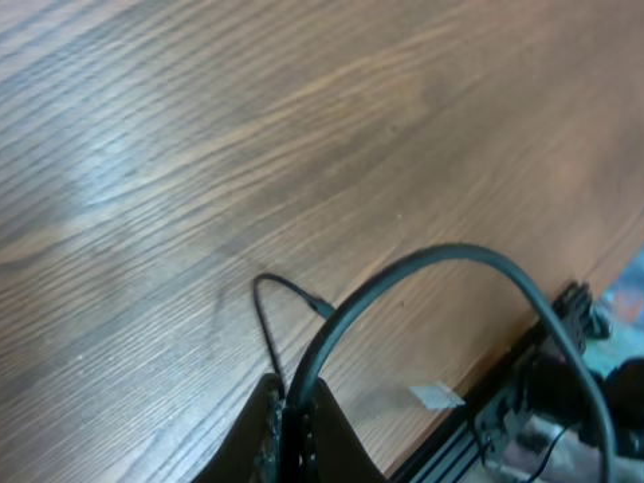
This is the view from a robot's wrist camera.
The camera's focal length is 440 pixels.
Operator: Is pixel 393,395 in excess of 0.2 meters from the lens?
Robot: Yep
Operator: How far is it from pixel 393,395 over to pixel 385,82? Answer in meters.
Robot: Approx. 0.295 meters
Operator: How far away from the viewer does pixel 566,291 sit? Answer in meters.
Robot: Approx. 0.571 meters
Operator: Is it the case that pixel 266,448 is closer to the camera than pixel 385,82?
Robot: Yep
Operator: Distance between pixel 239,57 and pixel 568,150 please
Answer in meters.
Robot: Approx. 0.432 meters
